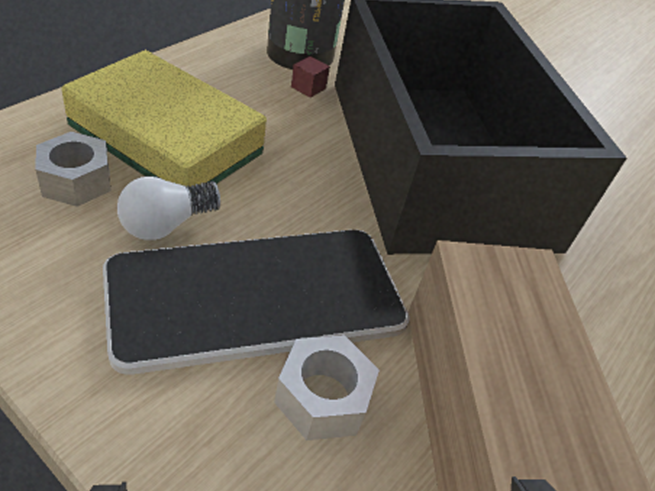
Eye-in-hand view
Q: What's the depth of point (x=352, y=15) in this frame (inches)? Round it. Reply in plain English.
A: 16 in or so.
Q: What's the depth of point (x=542, y=209) in this frame (inches)? Round it. Reply in plain English.
A: 13 in or so.
Q: What's the depth of the sponge at (x=164, y=120) in this frame (inches)? Round it. Reply in plain English.
A: 14 in or so.
Q: What's the depth of the bulb at (x=163, y=206) in this frame (inches)? Round it. Reply in plain English.
A: 12 in or so.
